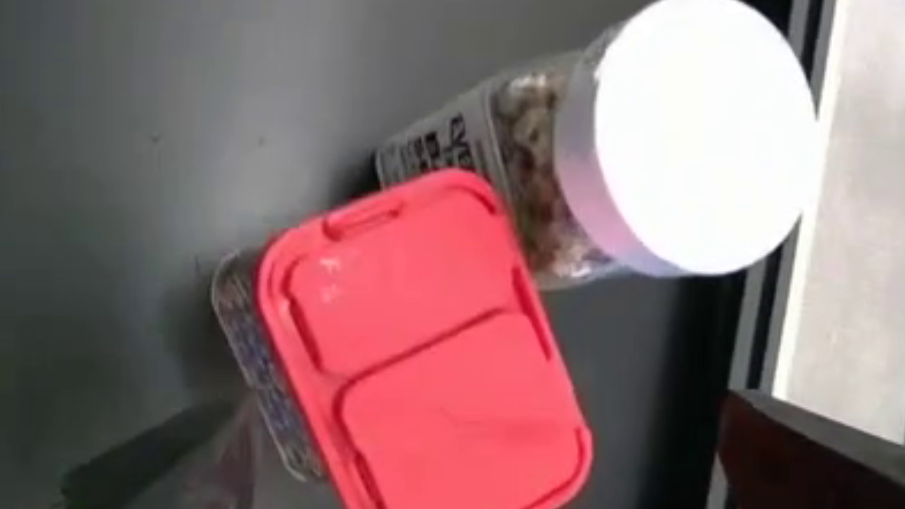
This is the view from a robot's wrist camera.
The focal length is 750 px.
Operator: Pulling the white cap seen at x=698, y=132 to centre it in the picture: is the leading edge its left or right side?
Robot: left
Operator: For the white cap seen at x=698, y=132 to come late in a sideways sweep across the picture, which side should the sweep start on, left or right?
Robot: left
